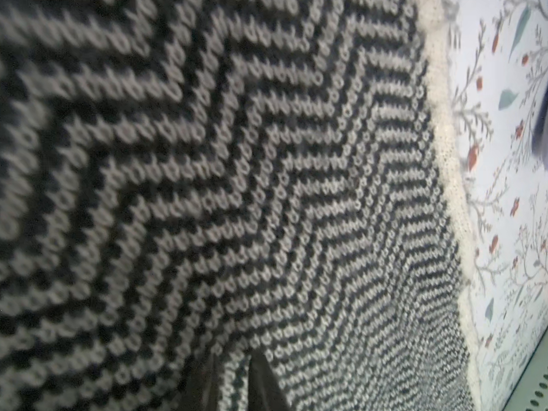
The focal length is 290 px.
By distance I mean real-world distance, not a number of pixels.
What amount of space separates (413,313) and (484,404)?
0.965 feet

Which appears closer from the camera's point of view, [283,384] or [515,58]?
[283,384]

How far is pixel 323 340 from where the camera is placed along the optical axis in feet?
0.412

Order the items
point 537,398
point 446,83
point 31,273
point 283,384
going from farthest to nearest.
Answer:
point 537,398 > point 446,83 > point 283,384 > point 31,273

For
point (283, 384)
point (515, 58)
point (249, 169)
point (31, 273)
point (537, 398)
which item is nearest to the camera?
point (31, 273)

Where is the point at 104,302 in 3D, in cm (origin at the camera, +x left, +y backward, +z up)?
(4.2, -6.6, -2.2)

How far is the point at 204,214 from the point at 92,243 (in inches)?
1.15

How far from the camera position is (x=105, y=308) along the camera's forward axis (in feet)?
0.218

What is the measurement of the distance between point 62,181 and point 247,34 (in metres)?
0.059

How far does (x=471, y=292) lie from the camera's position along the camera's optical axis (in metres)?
0.238

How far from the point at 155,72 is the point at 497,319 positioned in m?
0.362

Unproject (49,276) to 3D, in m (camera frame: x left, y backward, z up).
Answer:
(0.050, -0.058, -0.015)

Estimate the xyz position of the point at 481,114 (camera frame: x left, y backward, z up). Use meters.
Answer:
(-0.121, -0.187, 0.051)

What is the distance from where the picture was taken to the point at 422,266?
6.78 inches

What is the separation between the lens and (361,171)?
0.121 m

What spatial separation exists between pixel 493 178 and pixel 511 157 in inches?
1.07

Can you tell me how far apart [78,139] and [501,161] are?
0.841 ft

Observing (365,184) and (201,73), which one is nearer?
(201,73)

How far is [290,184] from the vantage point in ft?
0.324

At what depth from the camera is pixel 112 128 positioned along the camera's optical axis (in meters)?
0.061

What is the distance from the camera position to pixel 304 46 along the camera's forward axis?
9.0 centimetres

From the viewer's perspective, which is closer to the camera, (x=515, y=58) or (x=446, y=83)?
(x=446, y=83)

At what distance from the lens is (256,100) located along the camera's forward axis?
84 mm
